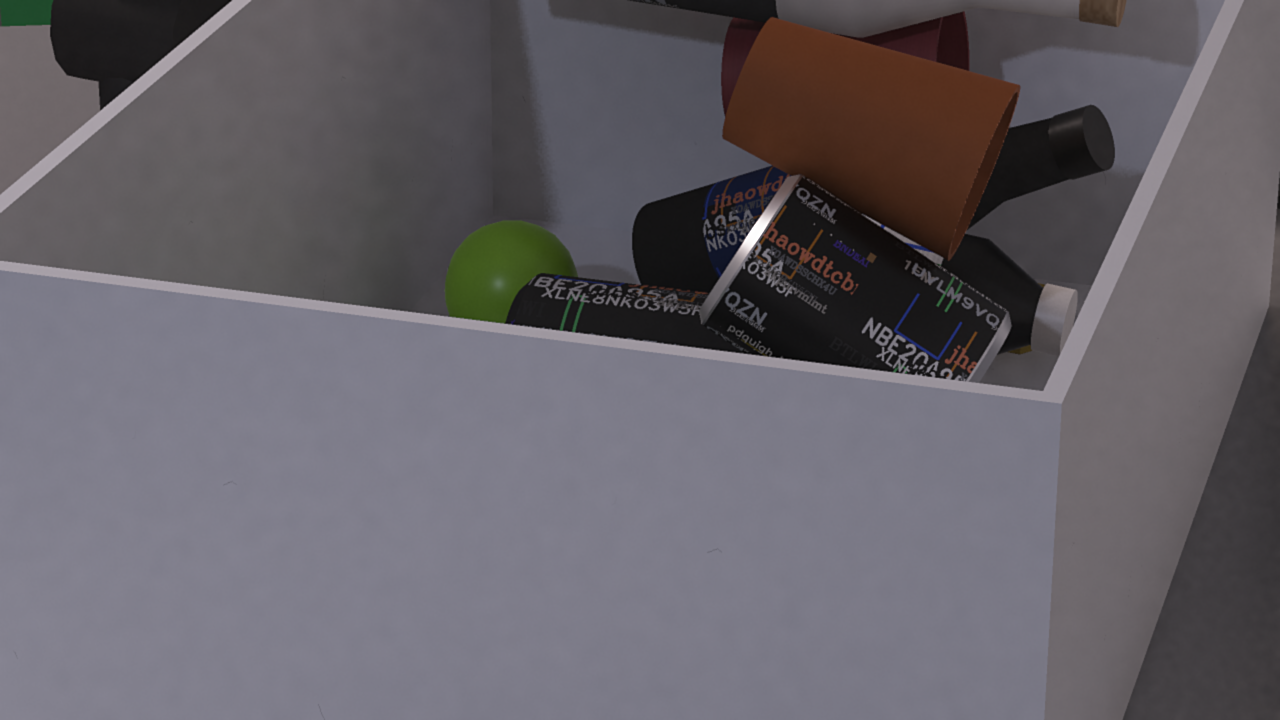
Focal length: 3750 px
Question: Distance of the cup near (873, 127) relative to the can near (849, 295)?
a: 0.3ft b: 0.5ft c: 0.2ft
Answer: c

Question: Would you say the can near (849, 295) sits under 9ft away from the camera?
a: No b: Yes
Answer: b

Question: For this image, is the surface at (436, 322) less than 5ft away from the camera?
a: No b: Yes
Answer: b

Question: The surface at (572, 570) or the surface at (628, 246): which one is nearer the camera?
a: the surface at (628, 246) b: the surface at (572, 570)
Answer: b

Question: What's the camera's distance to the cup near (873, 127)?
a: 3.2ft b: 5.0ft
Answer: b

